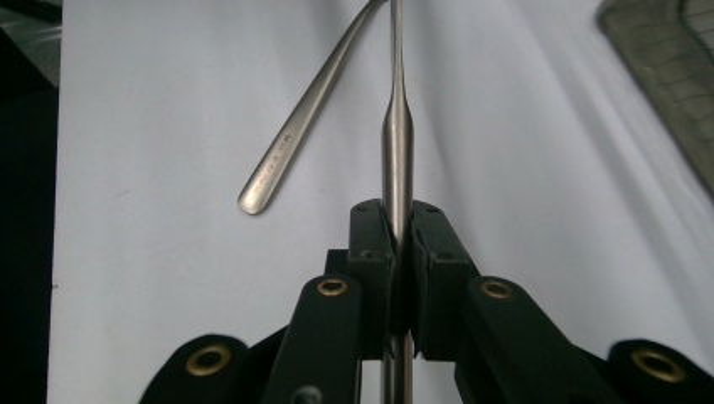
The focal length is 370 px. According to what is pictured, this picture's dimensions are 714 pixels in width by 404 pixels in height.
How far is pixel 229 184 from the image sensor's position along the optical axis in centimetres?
15.7

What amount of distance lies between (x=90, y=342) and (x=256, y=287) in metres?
0.065

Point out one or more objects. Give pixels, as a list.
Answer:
- slim silver metal utensil (396, 142)

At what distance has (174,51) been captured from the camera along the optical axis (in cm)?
18.4

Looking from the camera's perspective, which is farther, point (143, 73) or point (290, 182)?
point (143, 73)

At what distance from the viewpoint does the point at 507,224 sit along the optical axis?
14.5 cm

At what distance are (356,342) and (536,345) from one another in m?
0.027

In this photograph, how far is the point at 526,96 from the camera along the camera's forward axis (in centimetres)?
16.4

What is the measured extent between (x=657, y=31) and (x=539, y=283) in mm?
113

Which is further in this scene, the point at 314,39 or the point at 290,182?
the point at 314,39

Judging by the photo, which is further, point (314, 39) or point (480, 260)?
point (314, 39)

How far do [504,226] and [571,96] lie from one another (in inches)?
2.79

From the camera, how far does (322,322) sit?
6.0 centimetres

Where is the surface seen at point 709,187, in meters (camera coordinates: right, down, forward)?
(0.136, -0.006, 0.140)

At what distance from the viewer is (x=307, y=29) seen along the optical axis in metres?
0.184

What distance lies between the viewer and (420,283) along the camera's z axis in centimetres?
7.9

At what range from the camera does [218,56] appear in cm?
18.1

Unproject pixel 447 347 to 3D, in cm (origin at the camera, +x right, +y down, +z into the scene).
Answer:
(1.9, 3.0, 7.5)
